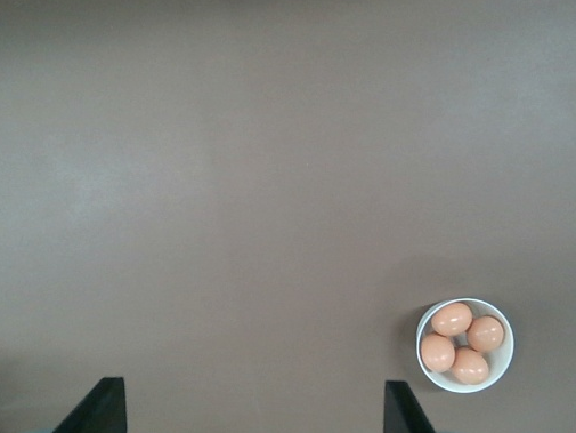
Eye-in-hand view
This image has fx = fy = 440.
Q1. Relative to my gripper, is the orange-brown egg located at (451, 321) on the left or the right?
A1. right

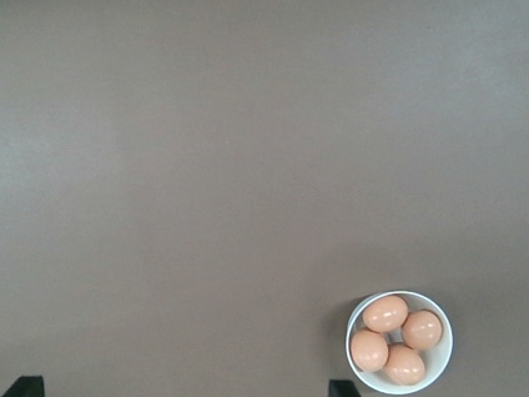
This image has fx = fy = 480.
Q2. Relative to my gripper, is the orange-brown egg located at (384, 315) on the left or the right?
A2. right

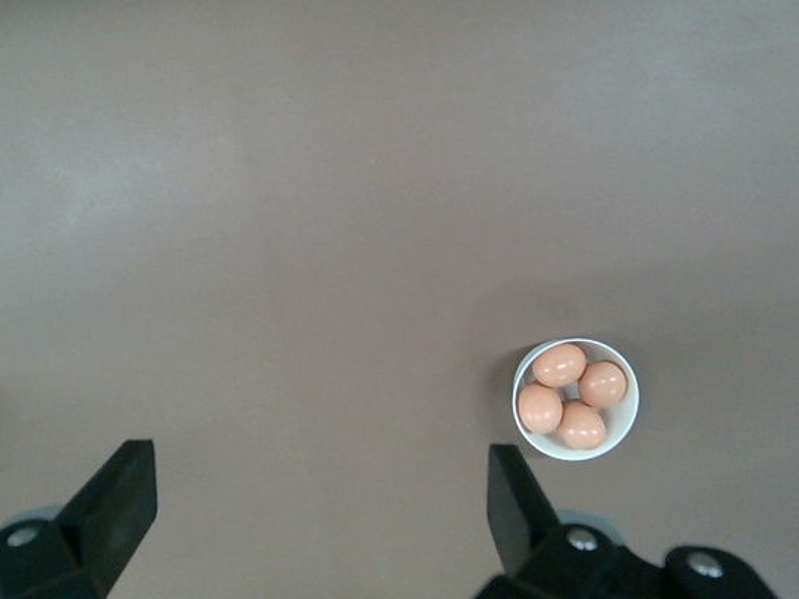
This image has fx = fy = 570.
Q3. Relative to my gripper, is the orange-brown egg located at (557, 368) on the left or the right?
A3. right

